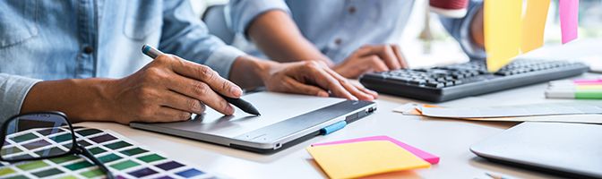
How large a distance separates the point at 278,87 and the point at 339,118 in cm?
21

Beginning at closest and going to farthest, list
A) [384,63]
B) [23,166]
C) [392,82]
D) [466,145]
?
1. [23,166]
2. [466,145]
3. [392,82]
4. [384,63]

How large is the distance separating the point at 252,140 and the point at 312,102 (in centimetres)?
21

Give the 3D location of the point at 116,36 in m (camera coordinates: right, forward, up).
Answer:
(-0.32, 0.95, 0.09)

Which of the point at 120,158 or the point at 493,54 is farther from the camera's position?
the point at 493,54

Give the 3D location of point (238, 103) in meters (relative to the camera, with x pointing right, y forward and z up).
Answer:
(-0.07, 0.59, -0.01)

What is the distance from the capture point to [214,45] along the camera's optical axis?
1.02 m

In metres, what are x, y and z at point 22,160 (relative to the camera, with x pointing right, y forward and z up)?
(-0.22, 0.43, -0.06)

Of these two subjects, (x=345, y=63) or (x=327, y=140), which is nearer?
(x=327, y=140)

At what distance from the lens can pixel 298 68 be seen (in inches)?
30.9

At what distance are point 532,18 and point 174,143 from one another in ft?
1.27

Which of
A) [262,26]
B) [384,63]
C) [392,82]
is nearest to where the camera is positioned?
[392,82]

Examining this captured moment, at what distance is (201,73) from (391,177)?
10.1 inches

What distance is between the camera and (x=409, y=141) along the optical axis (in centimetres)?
54

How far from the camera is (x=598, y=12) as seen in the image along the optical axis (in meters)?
2.04

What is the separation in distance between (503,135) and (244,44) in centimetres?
102

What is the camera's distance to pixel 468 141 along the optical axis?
54 centimetres

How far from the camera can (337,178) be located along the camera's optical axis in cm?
41

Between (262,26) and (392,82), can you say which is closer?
(392,82)

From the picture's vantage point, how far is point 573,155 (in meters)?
0.43

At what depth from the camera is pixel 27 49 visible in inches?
32.0

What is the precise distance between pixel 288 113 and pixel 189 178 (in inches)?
9.3

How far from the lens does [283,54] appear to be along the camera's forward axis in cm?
117
